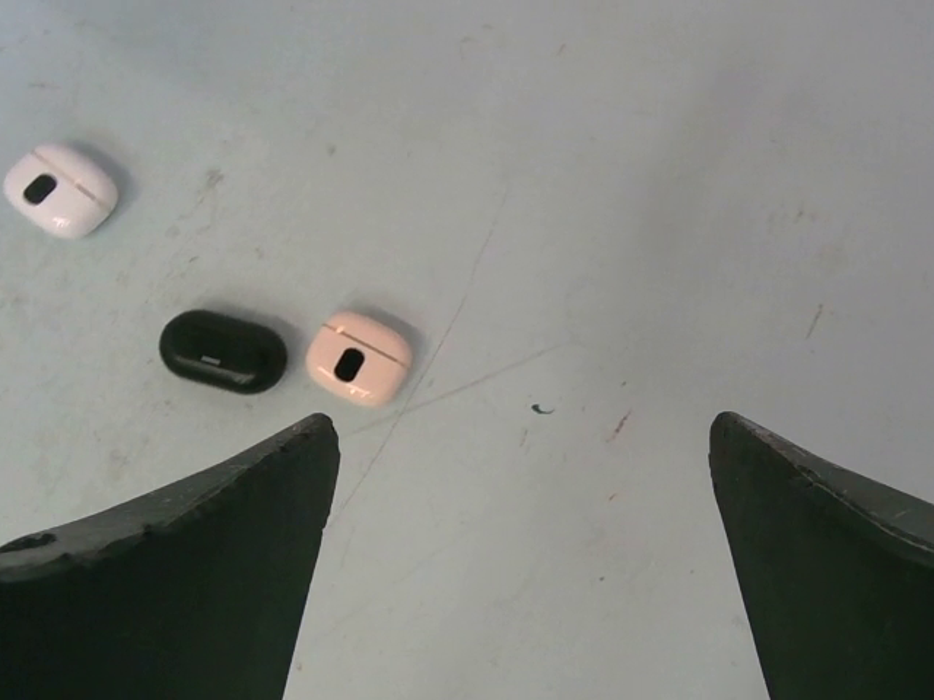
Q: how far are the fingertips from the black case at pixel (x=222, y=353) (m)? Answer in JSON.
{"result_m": 0.234}
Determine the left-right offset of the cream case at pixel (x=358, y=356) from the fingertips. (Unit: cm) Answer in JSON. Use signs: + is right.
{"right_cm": -8.7}
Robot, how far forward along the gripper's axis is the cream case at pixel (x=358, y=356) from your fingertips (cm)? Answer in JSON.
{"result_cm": 13.0}
